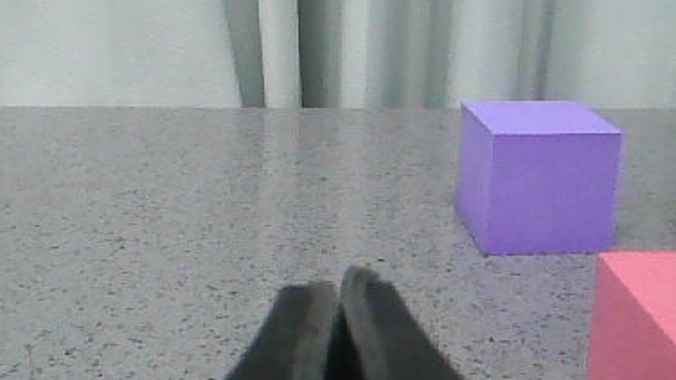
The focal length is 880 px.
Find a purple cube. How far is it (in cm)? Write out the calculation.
Pixel: (538, 168)
Endpoints: (459, 177), (617, 177)
Apparent span = 617 − 459 = 158 px
Actual span ≈ 7.9 cm
Depth = focal length × actual span ÷ apparent span = 880 × 7.9 ÷ 158 = 44.0 cm
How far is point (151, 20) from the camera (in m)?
0.645
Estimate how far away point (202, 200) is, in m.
0.478
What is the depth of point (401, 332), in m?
0.103
